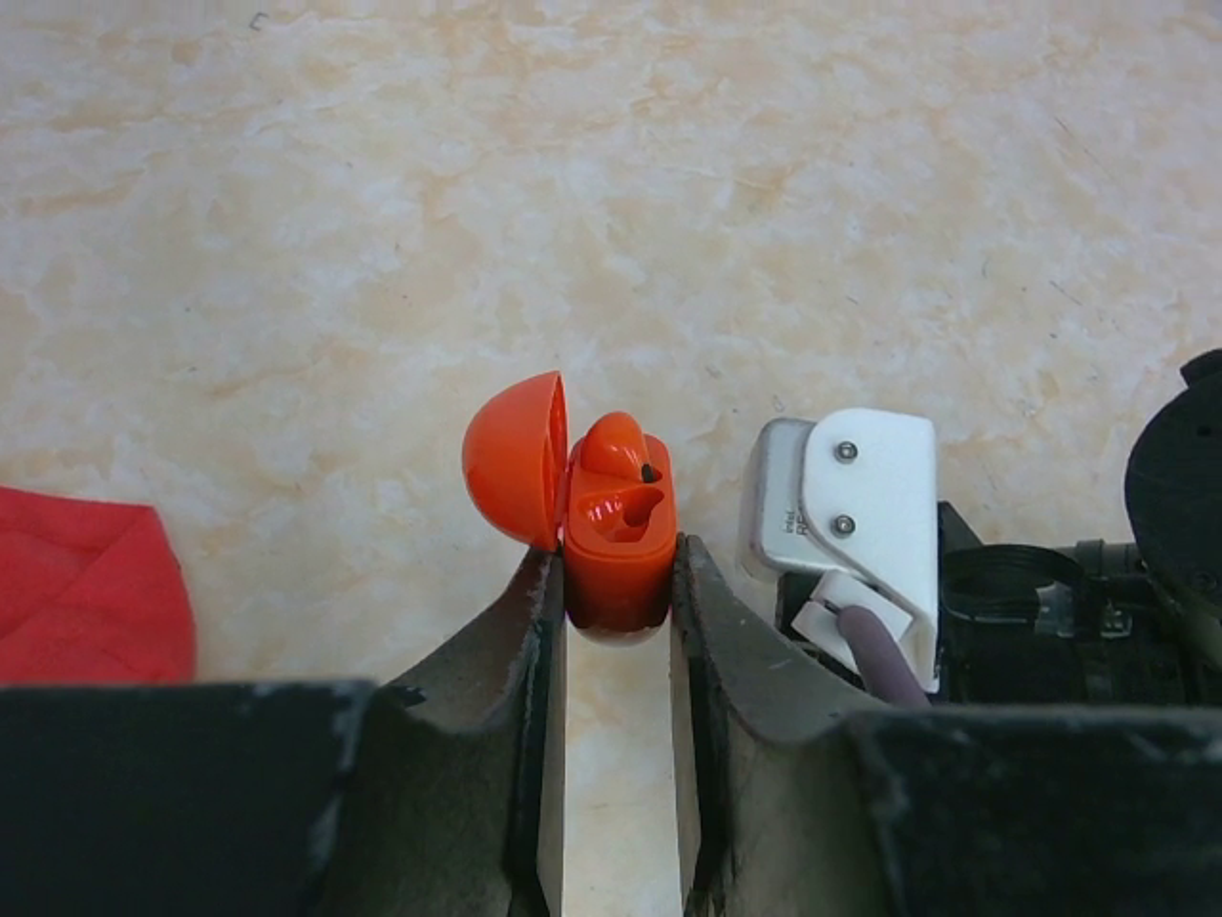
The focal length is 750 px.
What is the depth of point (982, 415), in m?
0.417
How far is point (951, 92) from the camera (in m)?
0.532
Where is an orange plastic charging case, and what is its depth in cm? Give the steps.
Location: (600, 497)
Endpoints: (500, 391), (669, 594)
Size in pixels = sqrt((669 - 500)^2 + (594 - 391)^2) = 264 px
Physical size ≈ 4.7 cm
Distance = focal length * physical size / size in pixels = 750 * 4.7 / 264 = 13.4 cm
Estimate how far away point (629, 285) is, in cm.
40.7
